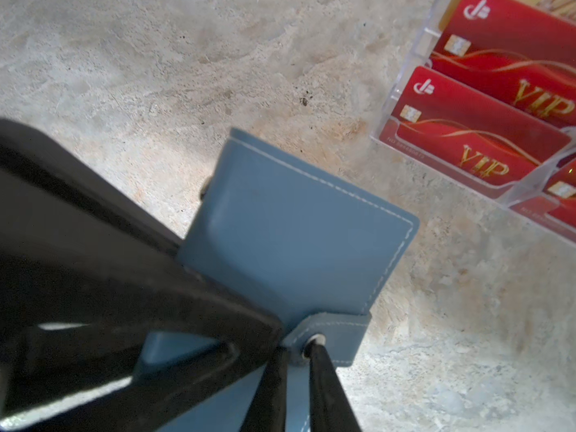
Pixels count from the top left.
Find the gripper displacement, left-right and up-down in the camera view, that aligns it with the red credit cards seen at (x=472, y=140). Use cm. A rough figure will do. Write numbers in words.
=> Right by eleven centimetres; up by five centimetres.
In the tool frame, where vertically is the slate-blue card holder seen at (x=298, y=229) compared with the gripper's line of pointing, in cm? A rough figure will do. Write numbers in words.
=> Up by five centimetres.
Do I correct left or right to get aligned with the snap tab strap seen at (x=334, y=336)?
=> Right.
